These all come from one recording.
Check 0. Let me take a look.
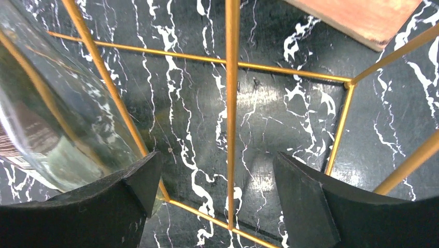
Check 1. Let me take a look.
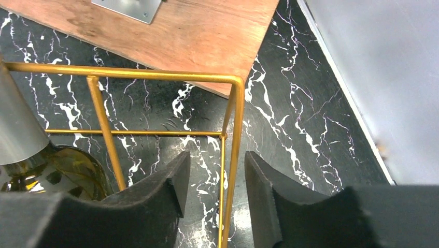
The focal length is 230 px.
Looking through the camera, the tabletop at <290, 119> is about 0.334 meters away.
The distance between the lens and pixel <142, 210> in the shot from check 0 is 0.111 meters.
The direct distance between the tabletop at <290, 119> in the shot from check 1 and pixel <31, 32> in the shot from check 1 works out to 0.424 meters.
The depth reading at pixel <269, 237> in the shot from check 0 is 0.263 meters.
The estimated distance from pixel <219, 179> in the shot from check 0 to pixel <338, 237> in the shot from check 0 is 0.217 meters.
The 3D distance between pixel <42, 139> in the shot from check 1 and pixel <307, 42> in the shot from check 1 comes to 0.362 meters.
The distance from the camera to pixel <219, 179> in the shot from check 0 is 0.279 meters.
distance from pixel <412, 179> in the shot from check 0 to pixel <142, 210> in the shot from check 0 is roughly 0.258 meters
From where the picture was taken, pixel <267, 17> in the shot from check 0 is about 0.260 meters away.
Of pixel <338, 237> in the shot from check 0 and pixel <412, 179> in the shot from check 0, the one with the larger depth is pixel <412, 179> in the shot from check 0.
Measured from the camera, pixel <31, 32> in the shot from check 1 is 0.352 meters away.
